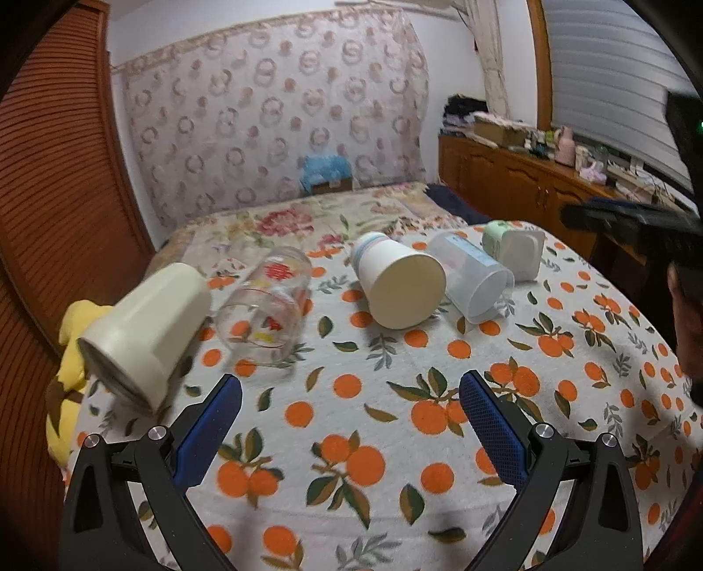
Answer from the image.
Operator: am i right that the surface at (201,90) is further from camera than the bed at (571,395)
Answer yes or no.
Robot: Yes.
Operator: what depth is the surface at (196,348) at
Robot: About 24 cm.
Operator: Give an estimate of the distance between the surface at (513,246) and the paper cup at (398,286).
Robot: About 15 cm.
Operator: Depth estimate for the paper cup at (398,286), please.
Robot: About 21 cm.
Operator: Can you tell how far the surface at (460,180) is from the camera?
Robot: About 188 cm.
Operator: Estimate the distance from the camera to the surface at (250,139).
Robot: About 164 cm.
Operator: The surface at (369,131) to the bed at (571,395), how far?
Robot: About 213 cm.
